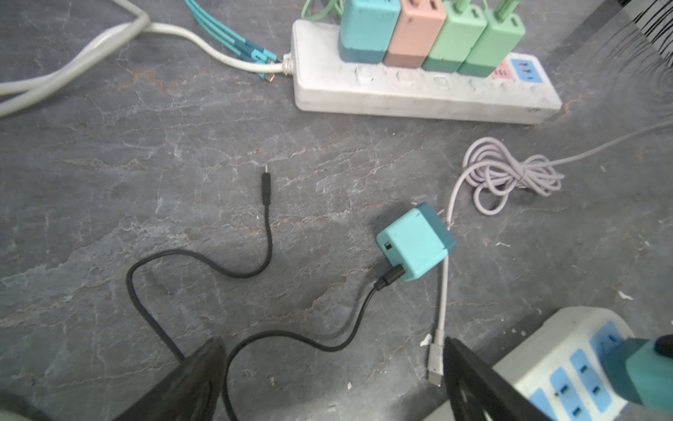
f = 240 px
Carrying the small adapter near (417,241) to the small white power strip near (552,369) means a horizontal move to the right in the frame.
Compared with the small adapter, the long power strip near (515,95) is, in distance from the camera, farther.
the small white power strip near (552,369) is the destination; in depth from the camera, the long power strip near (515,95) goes closer
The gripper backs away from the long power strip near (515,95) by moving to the left.
